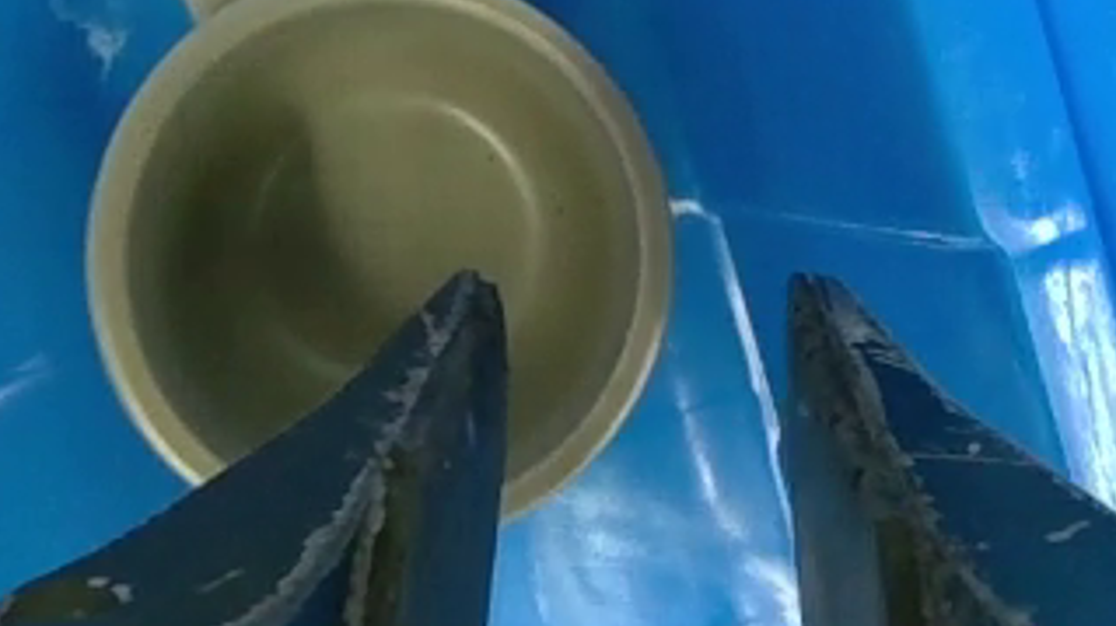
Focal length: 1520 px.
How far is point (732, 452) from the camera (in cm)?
23.3
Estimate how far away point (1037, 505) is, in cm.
8.9
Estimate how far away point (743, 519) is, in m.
0.232
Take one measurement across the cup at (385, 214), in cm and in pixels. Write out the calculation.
True size ≈ 6.5 cm
Endpoints: (106, 151), (669, 278)
Apparent size = sqrt((669 - 106)^2 + (278 - 151)^2) = 577 px
